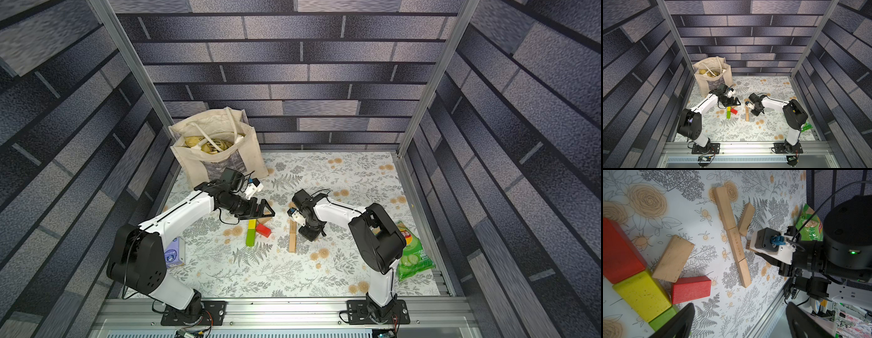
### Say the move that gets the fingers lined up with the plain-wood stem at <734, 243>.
In the wrist camera view, aligning the jaws with the plain-wood stem at <734, 243> takes a move of 0.8cm left and 1.1cm up.

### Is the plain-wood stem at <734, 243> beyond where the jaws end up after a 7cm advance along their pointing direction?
yep

